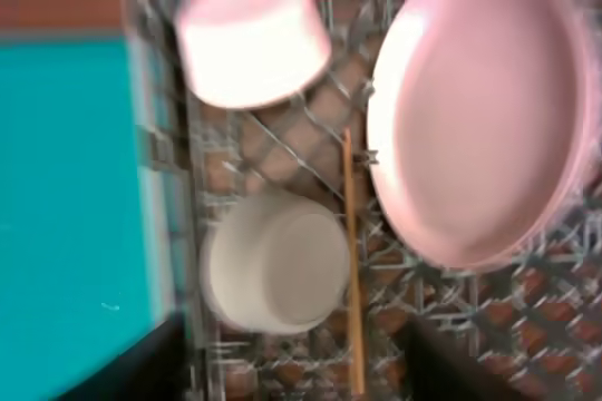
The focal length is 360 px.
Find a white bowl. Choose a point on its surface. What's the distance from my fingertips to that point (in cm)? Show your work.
Where the fingertips would meet: at (293, 331), depth ≈ 9.5 cm
White bowl: at (277, 251), depth ≈ 25.4 cm
Forward = object depth - fingertip depth = 25.4 - 9.5 = 15.9 cm
Right of the fingertips ≈ -1.2 cm
Down from the fingertips ≈ 0.2 cm
Total distance = sqrt(forward^2 + right^2 + down^2) = sqrt(15.9^2 + (-1.2)^2 + 0.2^2) = 15.9 cm
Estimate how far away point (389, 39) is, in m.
0.280
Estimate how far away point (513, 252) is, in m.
0.187
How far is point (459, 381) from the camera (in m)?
0.061
